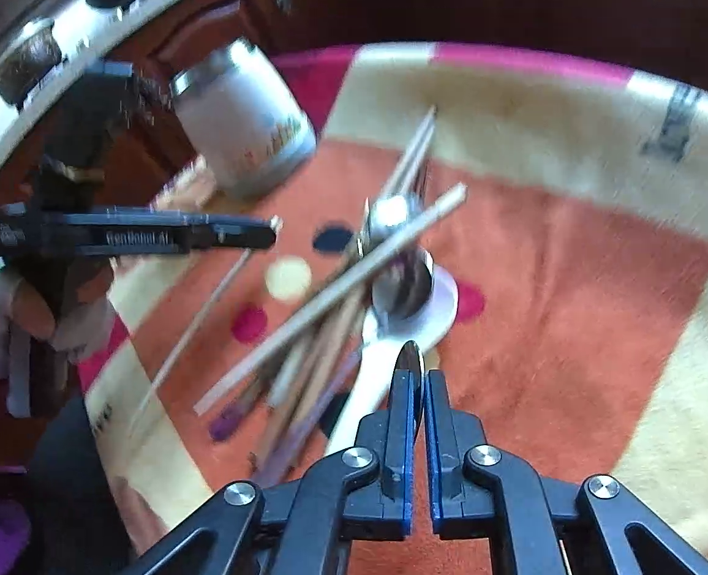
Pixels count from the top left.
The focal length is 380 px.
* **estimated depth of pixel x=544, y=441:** 0.135 m
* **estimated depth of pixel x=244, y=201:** 0.343 m
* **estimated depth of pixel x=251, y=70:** 0.268 m
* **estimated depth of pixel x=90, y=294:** 0.181 m
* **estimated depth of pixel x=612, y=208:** 0.166 m
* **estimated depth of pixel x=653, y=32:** 0.462 m
